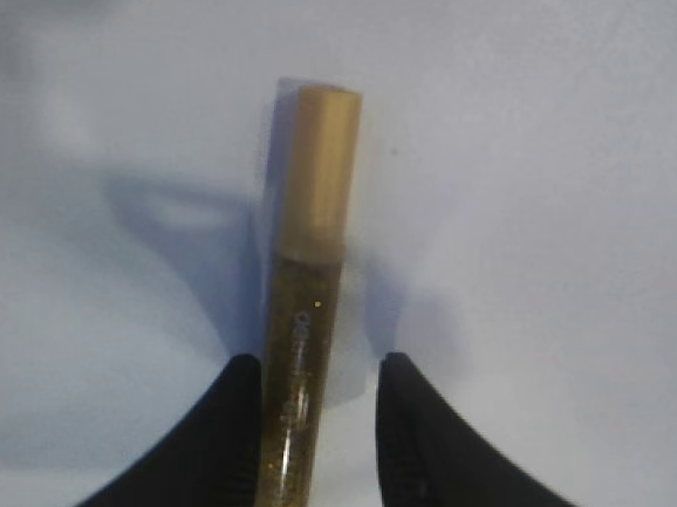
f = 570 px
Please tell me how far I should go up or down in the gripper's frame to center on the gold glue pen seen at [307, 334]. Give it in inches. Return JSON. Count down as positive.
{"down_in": -0.7}
